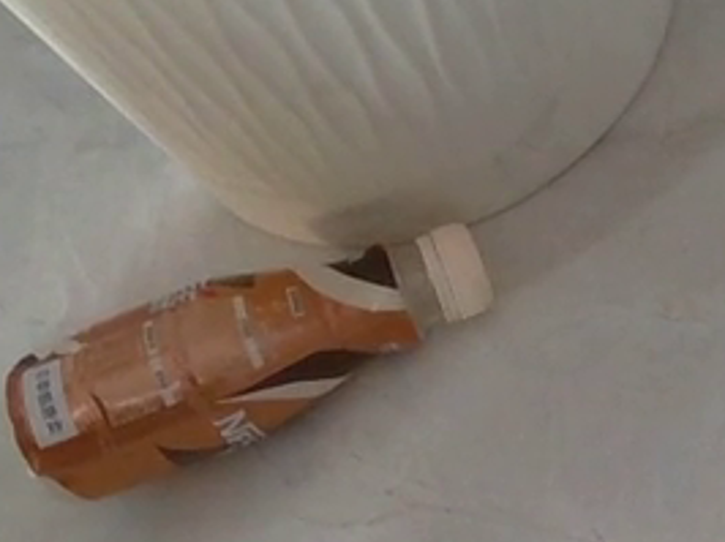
**Question:** In this photo, which edge of the white cap near (448, 249) faces toward the bottle near (181, 382): right or left?
(1) left (2) right
**Answer:** 1

**Question:** Moving the center of a region of interest from the bottle near (181, 382) over to the white cap near (448, 249), is the horizontal move to the right or left?
(1) left (2) right
**Answer:** 2

**Question:** If this image loads line by line from the top down, which of the bottle near (181, 382) or the white cap near (448, 249) appears on screen first?
(1) the bottle (2) the white cap
**Answer:** 2

